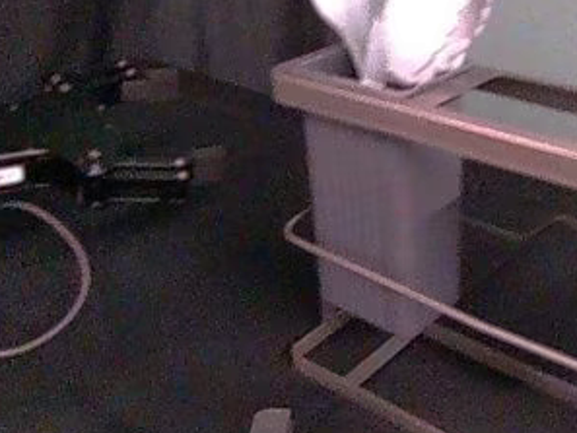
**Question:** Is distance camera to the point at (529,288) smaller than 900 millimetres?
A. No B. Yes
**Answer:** B

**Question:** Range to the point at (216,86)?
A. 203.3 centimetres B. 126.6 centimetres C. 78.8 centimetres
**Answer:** C

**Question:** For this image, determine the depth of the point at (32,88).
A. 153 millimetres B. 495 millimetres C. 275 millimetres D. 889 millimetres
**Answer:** D

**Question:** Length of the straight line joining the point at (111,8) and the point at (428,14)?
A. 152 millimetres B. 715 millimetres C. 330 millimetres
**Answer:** B

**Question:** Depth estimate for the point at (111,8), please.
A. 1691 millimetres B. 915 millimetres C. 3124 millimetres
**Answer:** B

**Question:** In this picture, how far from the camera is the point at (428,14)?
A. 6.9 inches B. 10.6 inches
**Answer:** B

